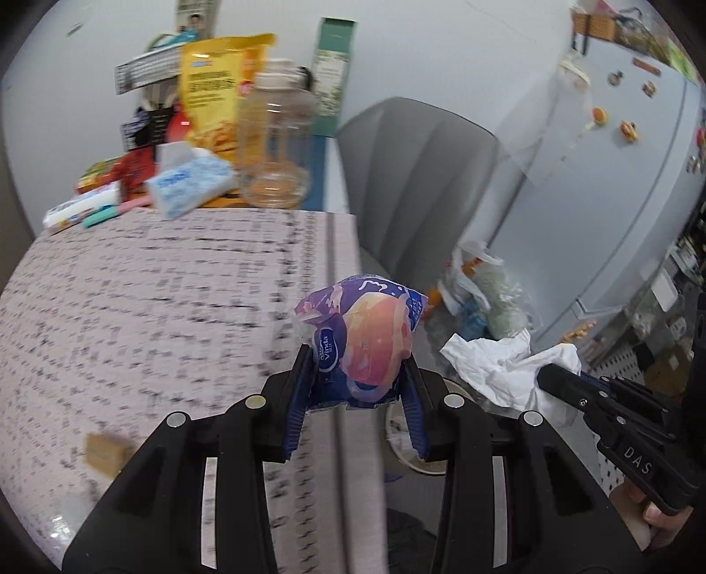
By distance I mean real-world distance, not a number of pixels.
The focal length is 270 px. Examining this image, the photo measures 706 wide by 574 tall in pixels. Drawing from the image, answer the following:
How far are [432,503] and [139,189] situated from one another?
3.989 ft

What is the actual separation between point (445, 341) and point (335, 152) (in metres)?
0.809

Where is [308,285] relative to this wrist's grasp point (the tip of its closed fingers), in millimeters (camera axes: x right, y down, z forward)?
(-50, -32, 175)

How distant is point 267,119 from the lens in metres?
0.303

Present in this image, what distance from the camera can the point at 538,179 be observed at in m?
0.736

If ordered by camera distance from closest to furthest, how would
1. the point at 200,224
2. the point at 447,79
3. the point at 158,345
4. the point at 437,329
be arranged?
1. the point at 158,345
2. the point at 200,224
3. the point at 447,79
4. the point at 437,329

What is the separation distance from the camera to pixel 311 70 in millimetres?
533

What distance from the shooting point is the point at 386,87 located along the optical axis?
24.93 inches

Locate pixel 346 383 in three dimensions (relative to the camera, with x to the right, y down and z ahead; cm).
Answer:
(-0.2, 3.7, 9.5)

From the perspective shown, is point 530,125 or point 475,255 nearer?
point 530,125

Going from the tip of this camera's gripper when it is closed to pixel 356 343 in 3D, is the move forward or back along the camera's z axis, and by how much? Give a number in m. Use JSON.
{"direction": "back", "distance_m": 0.033}

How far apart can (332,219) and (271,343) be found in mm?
220

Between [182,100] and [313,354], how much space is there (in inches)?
22.24

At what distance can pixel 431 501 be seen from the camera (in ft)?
2.260

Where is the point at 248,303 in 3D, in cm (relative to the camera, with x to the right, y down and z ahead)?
(-11.1, 2.3, 27.4)

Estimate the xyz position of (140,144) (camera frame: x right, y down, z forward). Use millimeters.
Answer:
(-613, -400, 527)

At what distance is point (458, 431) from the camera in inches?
2.50

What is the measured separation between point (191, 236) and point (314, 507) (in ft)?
1.154

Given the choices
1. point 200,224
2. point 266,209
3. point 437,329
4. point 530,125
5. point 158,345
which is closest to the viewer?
point 158,345

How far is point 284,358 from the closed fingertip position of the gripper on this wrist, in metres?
0.132

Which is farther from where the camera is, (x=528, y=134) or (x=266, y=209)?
(x=528, y=134)

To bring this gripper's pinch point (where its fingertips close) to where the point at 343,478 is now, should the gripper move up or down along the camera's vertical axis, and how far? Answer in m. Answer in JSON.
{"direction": "down", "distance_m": 0.122}

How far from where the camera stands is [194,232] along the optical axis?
13.17 inches

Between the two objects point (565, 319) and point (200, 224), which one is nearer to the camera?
point (200, 224)

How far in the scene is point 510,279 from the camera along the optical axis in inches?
32.29

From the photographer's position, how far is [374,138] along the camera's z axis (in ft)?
2.191

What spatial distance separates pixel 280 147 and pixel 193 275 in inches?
8.36
